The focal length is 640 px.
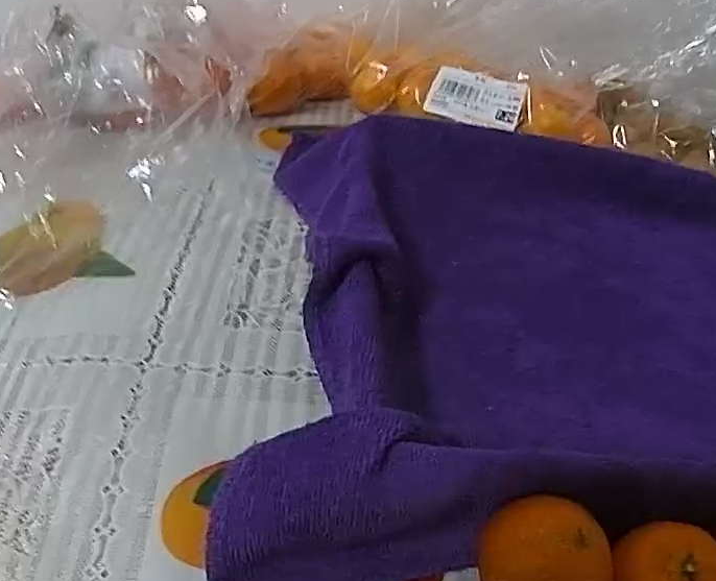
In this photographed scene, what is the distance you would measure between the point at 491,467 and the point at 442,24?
333 millimetres

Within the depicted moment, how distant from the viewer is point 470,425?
206 millimetres

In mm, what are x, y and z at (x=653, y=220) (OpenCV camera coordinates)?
(159, -44, 325)

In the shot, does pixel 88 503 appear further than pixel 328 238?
No

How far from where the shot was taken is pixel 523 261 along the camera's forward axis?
0.927ft

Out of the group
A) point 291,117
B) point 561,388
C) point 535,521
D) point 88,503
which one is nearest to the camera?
point 535,521

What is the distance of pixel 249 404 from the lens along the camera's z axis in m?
0.210

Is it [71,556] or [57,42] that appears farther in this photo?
[57,42]

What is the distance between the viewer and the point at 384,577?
0.159 meters

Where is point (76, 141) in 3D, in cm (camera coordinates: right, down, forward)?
(-13.4, -7.8, 28.5)

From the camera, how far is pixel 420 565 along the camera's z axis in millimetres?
162

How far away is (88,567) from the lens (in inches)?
6.22

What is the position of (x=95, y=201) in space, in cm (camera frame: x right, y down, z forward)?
(-12.3, -4.7, 28.5)

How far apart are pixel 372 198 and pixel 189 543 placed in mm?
145

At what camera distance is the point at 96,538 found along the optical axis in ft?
0.544

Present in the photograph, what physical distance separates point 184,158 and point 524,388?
0.206m

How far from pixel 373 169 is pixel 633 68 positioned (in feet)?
0.777

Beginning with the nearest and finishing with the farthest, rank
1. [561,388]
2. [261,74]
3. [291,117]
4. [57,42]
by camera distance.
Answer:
[561,388] → [57,42] → [261,74] → [291,117]

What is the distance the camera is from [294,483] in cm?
14.9

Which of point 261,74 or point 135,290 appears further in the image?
point 261,74

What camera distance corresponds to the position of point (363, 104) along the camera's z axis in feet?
1.317

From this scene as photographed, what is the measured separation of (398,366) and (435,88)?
246mm

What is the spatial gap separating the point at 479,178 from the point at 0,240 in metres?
0.222
